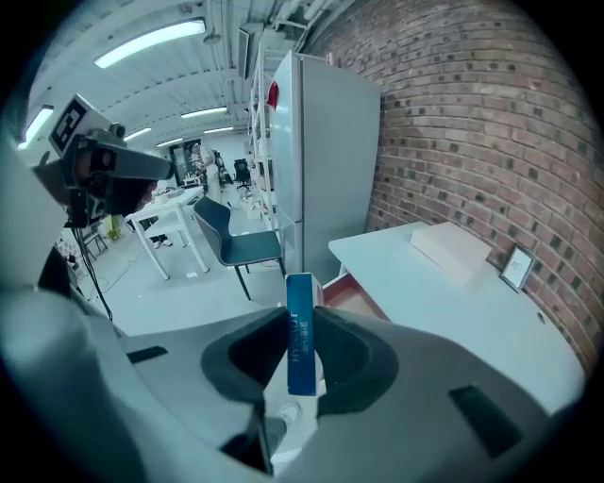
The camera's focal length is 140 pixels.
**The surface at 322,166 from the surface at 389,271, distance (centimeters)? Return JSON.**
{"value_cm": 56.4}

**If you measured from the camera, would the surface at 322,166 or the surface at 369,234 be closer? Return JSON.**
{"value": "surface at 369,234"}

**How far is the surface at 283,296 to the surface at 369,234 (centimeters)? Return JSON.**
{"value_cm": 89.0}

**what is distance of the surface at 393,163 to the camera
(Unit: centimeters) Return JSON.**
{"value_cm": 70.8}

